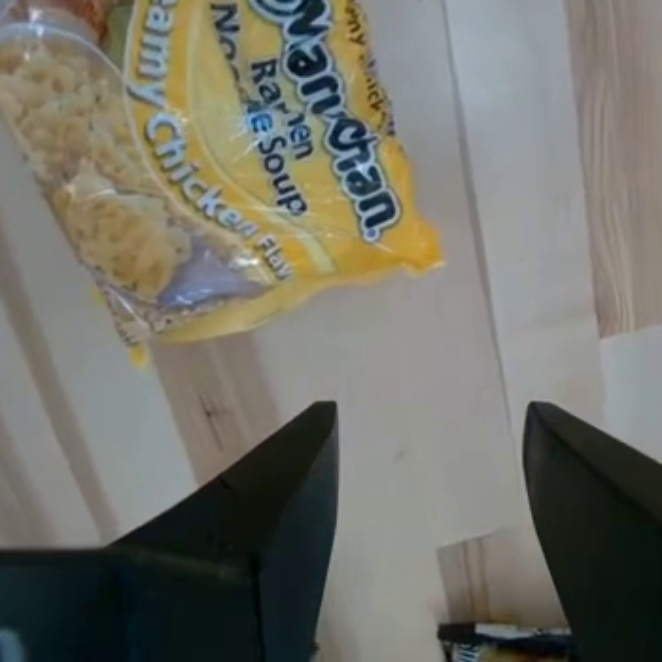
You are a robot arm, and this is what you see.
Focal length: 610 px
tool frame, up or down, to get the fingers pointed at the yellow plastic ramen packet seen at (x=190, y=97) Up.
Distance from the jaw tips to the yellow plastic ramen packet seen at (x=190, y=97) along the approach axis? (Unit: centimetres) Approximately 7.6 centimetres.
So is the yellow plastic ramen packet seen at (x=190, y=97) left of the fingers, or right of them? Left.
